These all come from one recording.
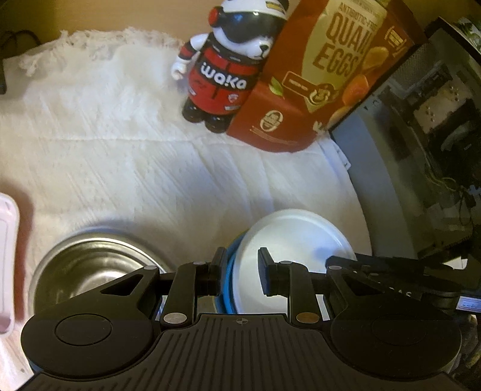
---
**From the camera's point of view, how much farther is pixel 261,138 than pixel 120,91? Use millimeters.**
98mm

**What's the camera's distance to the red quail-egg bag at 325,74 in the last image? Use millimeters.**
254mm

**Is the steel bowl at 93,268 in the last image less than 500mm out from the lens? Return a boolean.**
True

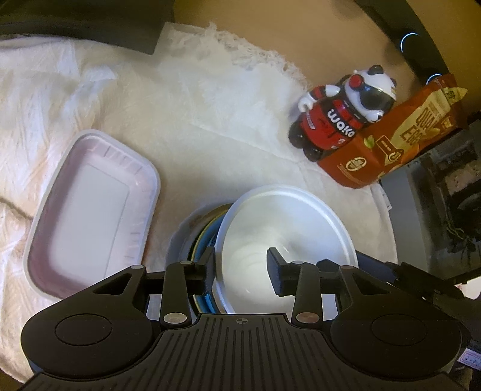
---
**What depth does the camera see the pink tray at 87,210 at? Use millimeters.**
208mm

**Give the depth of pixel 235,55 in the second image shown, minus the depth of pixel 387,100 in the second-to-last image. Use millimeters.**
-52mm

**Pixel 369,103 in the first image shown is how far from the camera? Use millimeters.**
434mm

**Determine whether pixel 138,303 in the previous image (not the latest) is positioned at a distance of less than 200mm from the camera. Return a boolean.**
True

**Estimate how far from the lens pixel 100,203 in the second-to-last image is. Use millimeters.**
251mm

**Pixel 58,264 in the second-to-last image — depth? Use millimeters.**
159mm

